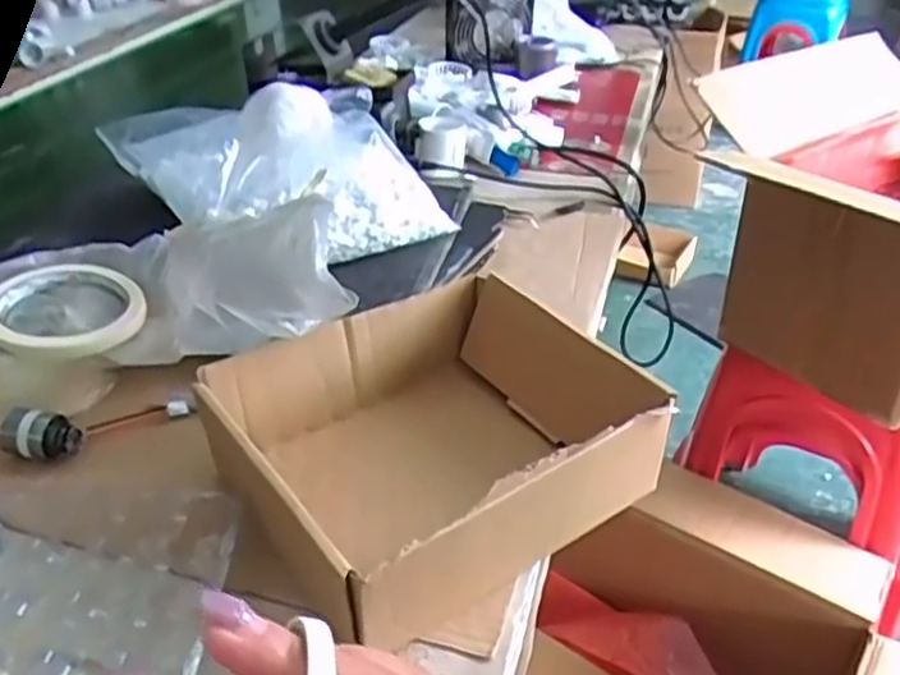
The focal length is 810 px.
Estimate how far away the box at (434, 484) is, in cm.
46.4
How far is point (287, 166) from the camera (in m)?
0.578
